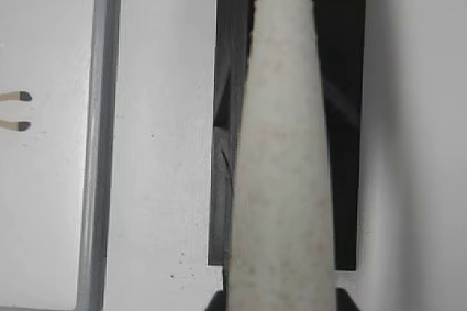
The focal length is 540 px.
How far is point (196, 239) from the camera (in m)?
0.292
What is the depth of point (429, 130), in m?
0.286
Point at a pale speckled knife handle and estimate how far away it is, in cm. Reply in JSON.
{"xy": [281, 300], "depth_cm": 8.7}
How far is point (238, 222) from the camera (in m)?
0.093
